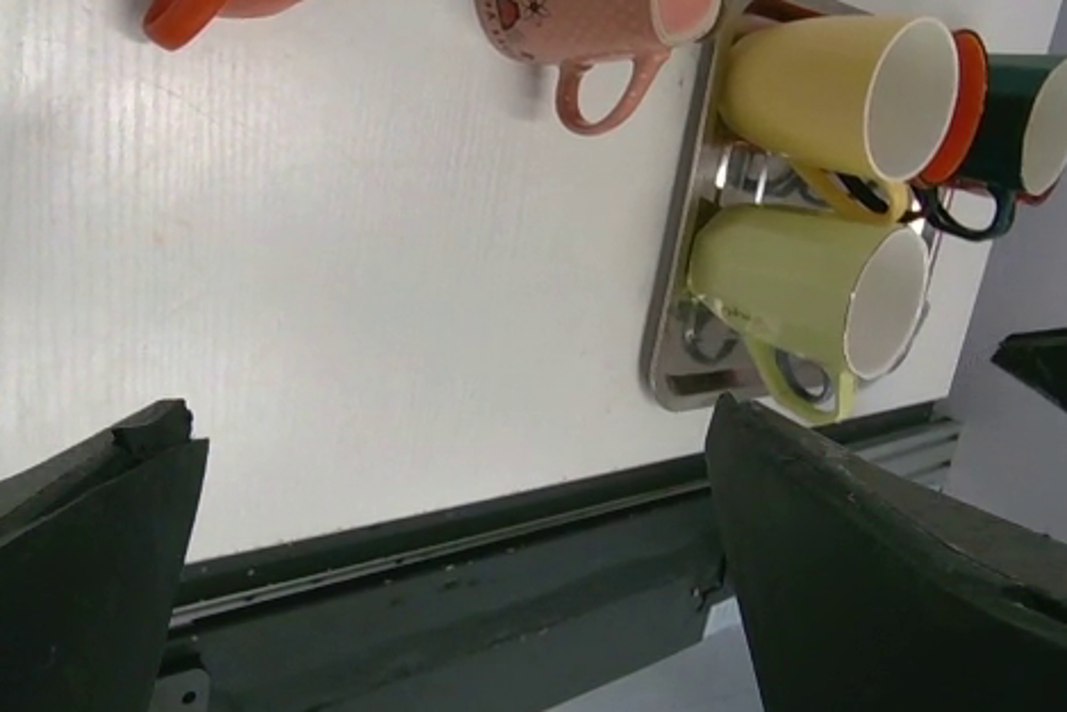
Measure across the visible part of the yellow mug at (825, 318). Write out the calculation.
Physical span ~ 11.7 cm
Edge pixels: (697, 297), (912, 333)
Span in pixels = sqrt((912 - 697)**2 + (333 - 297)**2) = 218 px
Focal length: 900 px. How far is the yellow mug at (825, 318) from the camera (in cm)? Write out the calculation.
Distance = focal length * physical span / span in pixels = 900 * 11.7 / 218 = 48.3 cm
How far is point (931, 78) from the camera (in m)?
0.458
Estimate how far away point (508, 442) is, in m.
0.478
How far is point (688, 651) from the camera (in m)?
0.675
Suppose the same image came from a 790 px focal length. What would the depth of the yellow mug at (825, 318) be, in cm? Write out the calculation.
Distance = focal length * physical span / span in pixels = 790 * 11.7 / 218 = 42.4 cm
